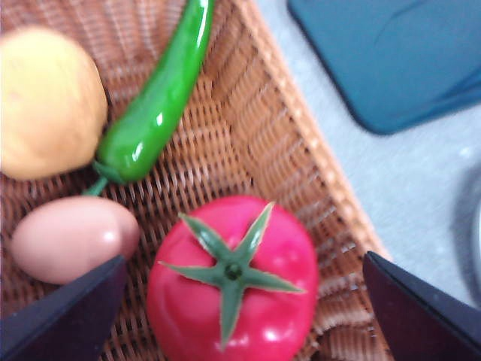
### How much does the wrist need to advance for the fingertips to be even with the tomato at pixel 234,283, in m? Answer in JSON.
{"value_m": 0.007}

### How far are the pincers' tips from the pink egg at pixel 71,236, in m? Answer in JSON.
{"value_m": 0.094}

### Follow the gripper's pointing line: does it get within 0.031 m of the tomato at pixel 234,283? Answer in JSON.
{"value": true}

